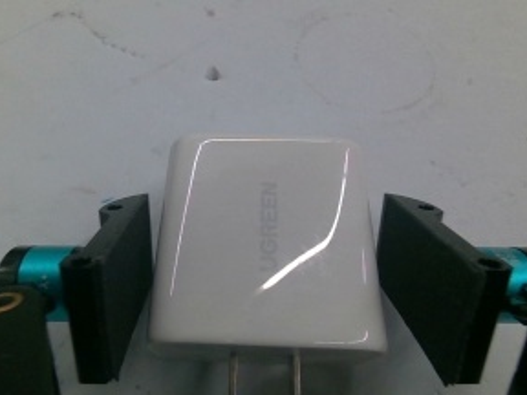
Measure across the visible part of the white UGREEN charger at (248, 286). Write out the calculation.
True size ≈ 4.1 cm
Endpoints: (154, 286), (377, 286)
Apparent size = 377 - 154 = 223 px
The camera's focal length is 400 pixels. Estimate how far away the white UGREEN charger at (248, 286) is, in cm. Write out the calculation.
Distance from the camera = focal length * true size / apparent size = 400 * 4.1 / 223 = 7.4 cm
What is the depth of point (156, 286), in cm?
7.3
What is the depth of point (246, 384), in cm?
9.4
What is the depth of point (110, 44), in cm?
14.6
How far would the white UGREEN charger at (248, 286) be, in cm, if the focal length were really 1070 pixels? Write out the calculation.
Distance from the camera = focal length * true size / apparent size = 1070 * 4.1 / 223 = 19.7 cm
